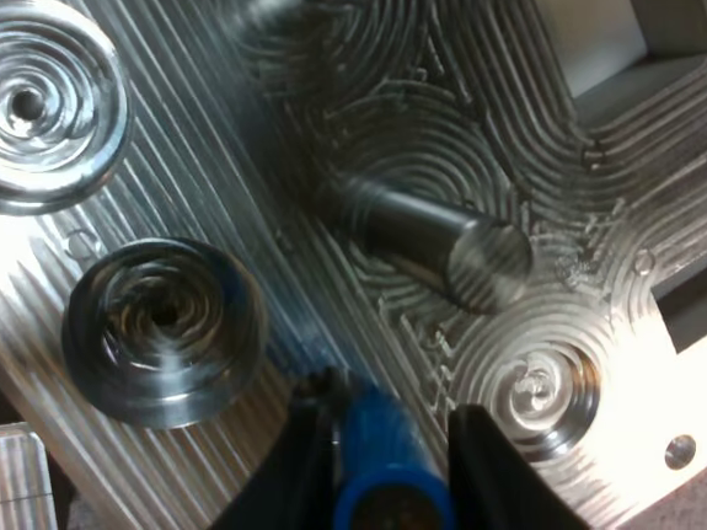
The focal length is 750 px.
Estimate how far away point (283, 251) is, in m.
0.159
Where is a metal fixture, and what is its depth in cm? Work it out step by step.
Location: (164, 333)
Edges: (63, 333), (266, 333)
Size in the image = 266 - 63 = 203 px
Actual size ~ 4.1 cm
Distance from the camera = focal length * actual size / size in the image = 750 * 4.1 / 203 = 15.1 cm
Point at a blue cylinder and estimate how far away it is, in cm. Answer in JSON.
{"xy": [394, 486], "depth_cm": 9.1}
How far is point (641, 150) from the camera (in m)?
0.180
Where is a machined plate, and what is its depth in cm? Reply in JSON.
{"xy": [427, 74], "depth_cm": 16.0}
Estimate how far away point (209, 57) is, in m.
0.147
